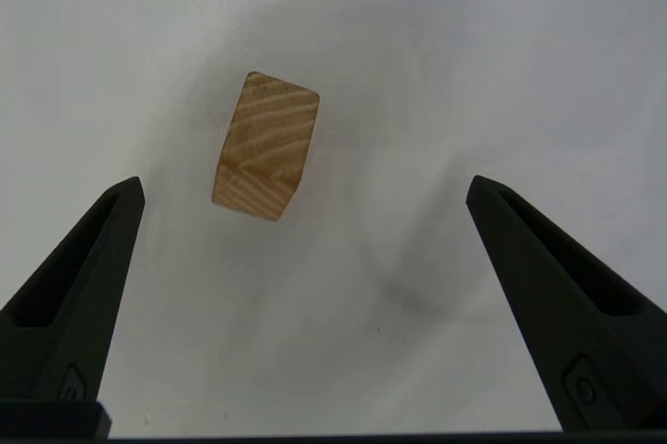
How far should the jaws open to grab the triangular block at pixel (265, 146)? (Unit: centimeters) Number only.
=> 2.5
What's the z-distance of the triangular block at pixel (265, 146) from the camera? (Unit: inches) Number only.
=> 5.2
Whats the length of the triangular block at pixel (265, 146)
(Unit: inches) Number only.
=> 1.9
